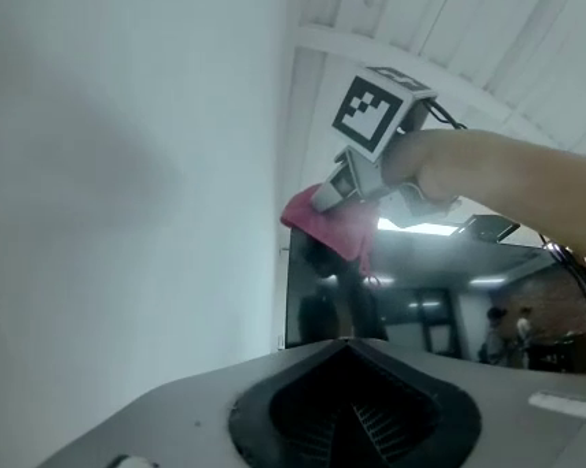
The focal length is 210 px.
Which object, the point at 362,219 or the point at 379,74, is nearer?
the point at 379,74

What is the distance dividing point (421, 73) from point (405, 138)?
48.05 inches

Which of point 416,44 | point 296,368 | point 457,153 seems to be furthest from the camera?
point 416,44

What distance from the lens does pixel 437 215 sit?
179mm

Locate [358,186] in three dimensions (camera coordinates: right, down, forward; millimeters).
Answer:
(64, -48, 198)

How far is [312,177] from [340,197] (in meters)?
1.608

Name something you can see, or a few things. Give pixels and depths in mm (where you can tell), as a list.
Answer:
- cloth (334, 225): 289 mm
- screen (447, 319)

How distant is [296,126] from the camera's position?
1.392 meters

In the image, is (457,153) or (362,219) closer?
(457,153)

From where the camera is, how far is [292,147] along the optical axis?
1.548 meters

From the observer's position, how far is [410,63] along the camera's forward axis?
81.4 cm

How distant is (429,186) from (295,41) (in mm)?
1111

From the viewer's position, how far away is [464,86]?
801 millimetres

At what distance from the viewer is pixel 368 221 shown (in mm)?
279

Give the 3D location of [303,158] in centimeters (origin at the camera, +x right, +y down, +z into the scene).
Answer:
(6.9, -61.7, 162.9)

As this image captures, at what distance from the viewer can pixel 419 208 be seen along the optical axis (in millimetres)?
186

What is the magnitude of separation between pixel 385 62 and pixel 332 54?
0.309 metres

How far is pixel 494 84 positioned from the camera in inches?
29.47
